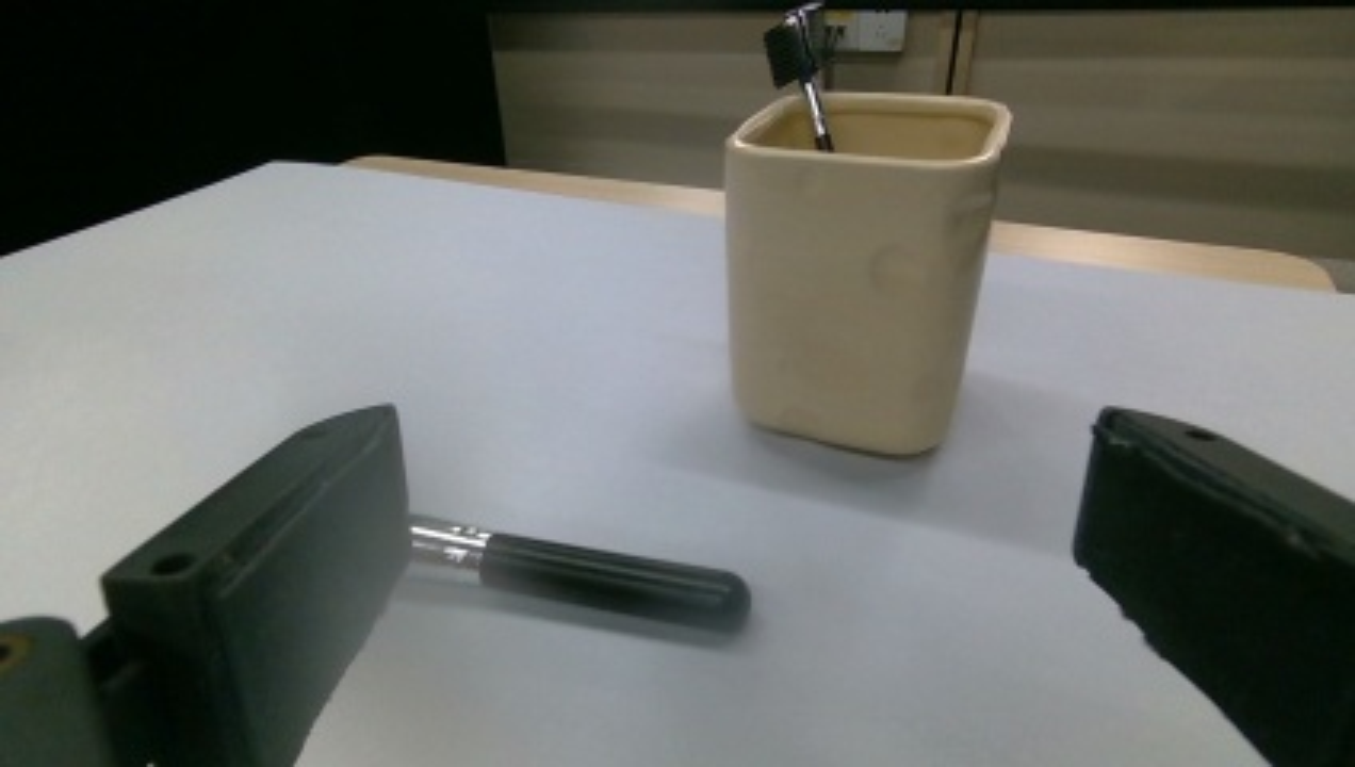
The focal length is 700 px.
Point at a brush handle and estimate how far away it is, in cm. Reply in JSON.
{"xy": [608, 580], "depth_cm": 19.9}
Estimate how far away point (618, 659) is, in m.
0.19
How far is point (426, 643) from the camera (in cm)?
20.0
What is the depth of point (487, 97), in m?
1.39
